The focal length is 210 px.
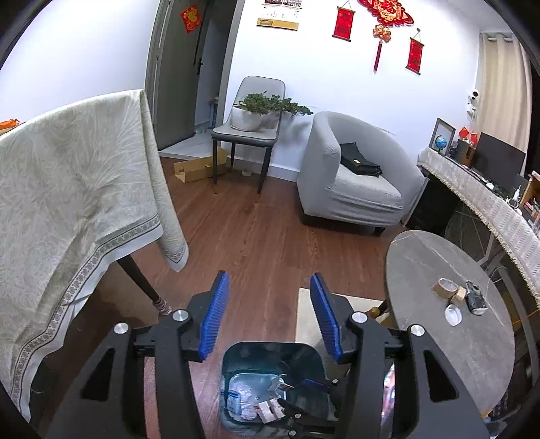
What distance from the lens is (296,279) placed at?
915 millimetres

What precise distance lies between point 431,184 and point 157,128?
2615 millimetres

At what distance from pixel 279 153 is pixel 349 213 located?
82.3 cm

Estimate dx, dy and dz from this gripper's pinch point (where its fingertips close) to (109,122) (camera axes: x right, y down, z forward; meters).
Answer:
(-0.232, -0.181, 0.075)

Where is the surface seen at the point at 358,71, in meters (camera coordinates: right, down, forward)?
(0.669, -1.141, 1.139)

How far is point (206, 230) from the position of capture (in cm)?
107.4

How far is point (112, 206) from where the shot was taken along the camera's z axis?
26.6cm

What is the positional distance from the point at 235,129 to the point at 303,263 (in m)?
0.935

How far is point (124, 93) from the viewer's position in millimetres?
211

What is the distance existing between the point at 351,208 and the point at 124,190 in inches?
42.70

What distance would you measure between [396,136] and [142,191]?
1.770 m

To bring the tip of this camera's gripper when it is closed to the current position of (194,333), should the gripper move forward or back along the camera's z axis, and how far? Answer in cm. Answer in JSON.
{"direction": "back", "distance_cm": 5.6}

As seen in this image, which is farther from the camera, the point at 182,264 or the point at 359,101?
the point at 359,101

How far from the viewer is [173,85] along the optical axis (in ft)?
5.602

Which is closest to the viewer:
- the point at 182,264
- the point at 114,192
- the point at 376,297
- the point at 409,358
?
the point at 409,358

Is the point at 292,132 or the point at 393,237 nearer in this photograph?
the point at 393,237

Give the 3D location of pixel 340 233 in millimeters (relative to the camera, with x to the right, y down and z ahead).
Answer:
(452, 64, 1264)

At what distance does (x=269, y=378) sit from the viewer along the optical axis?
0.537 m

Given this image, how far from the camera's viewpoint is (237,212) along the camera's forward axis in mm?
1255

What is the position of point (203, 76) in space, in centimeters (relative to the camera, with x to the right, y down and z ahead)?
(-87.9, -195.9, 215.4)

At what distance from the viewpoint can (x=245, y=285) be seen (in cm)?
84.9

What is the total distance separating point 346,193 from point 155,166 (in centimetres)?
94.8

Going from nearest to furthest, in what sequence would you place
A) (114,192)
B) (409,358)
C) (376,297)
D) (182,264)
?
(409,358) < (114,192) < (182,264) < (376,297)

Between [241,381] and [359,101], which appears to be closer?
[241,381]

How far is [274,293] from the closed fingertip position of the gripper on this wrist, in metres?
0.753

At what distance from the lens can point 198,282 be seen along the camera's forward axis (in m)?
0.813

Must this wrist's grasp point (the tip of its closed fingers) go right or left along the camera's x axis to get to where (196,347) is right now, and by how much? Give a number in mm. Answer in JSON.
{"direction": "left", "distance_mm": 28}
